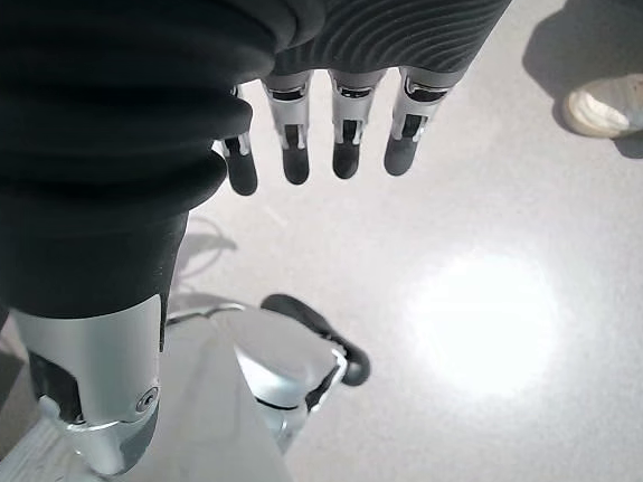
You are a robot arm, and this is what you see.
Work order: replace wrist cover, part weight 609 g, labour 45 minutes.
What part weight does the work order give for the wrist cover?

The work order gives a part weight of 609 g.

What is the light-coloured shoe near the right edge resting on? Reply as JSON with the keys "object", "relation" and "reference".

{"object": "light-coloured shoe", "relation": "on", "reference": "floor"}

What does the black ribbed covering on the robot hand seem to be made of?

Rubber or soft plastic

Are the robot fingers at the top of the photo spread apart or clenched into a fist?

They are extended with gaps between them, not clenched into a fist.

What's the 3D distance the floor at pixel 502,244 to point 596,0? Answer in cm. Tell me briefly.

Around 42.7 cm.

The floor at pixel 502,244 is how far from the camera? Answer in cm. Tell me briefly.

Roughly 53.1 cm.

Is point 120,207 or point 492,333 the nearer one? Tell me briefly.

Should be point 120,207.

